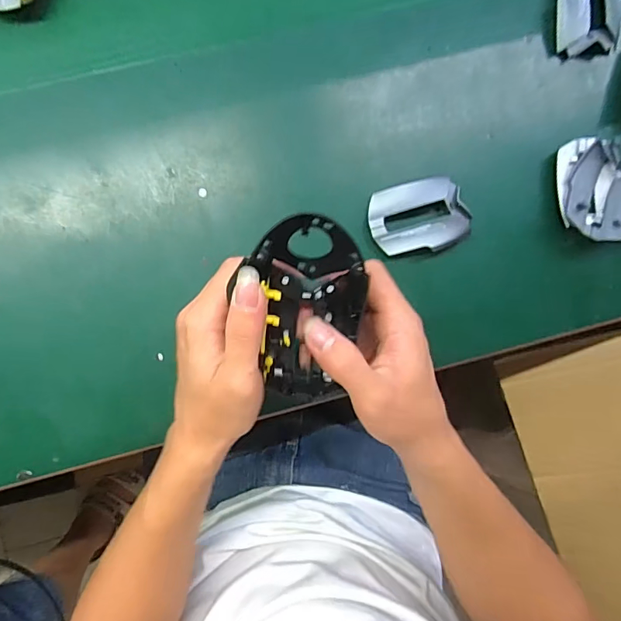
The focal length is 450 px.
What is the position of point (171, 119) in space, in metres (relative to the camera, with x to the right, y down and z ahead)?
(-0.112, -0.152, 0.352)

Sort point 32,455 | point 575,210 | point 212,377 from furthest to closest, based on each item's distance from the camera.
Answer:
point 575,210, point 32,455, point 212,377

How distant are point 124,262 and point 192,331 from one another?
0.409 ft

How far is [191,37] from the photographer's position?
0.358 meters

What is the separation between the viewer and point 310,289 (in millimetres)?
285

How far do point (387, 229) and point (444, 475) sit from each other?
0.616 feet

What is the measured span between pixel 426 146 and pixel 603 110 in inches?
6.43

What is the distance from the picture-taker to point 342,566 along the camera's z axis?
385mm

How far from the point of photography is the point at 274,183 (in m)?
0.364

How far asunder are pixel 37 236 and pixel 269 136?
19.9 centimetres

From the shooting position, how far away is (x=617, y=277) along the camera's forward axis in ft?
1.375

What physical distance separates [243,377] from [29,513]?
3.519 feet

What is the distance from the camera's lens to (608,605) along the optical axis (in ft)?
1.714

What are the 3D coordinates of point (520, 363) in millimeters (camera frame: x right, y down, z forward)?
(215, 57, 510)

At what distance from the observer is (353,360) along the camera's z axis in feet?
0.854

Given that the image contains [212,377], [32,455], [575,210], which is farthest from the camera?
[575,210]

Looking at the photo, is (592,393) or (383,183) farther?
(592,393)

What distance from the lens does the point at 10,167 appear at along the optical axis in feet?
1.083

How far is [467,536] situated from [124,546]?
0.797 feet

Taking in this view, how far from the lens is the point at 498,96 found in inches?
15.93

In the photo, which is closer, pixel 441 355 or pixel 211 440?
pixel 211 440

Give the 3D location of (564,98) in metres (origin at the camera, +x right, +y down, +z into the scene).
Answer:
(0.211, -0.180, 0.421)

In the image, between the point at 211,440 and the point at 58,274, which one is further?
the point at 58,274
